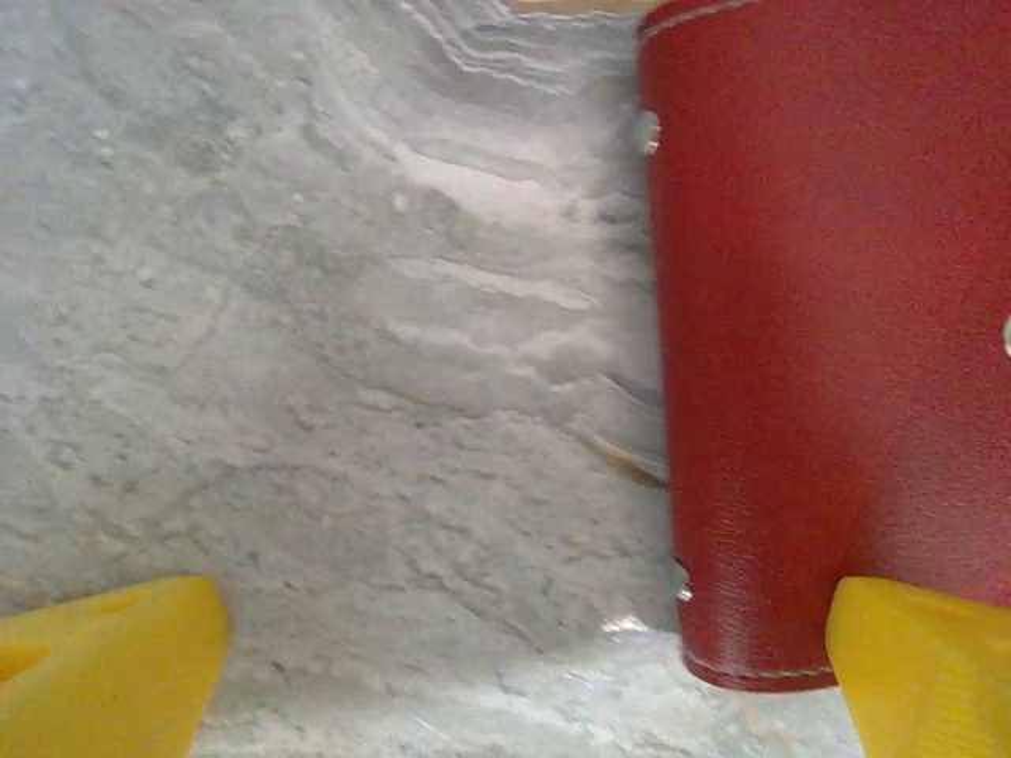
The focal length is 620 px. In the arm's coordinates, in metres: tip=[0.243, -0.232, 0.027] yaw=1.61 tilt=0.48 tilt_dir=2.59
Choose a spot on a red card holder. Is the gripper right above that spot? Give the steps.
Red card holder: pixel (826, 141)
Going straight down, the gripper lands at: (502, 583)
Error right in the image: about 0.040 m
Error up in the image: about 0.068 m
Image right, in the arm's axes = (cos(yaw), sin(yaw)) = (cos(1.61), sin(1.61)) = (-0.039, 0.999)
Image up, in the arm's axes = (-sin(yaw), cos(yaw)) = (-0.999, -0.039)
Move = error right * image right + error up * image up = 0.040 * (-0.039, 0.999) + 0.068 * (-0.999, -0.039) = (-0.069, 0.037) m
Goal = tip + move = (0.243, -0.232) + (-0.069, 0.037) = (0.174, -0.195) m
Distance to move = sqrt((-0.069)^2 + 0.037^2) = 0.078 m
Lined up (within 0.02 m)? 0.078 >= 0.02, so no
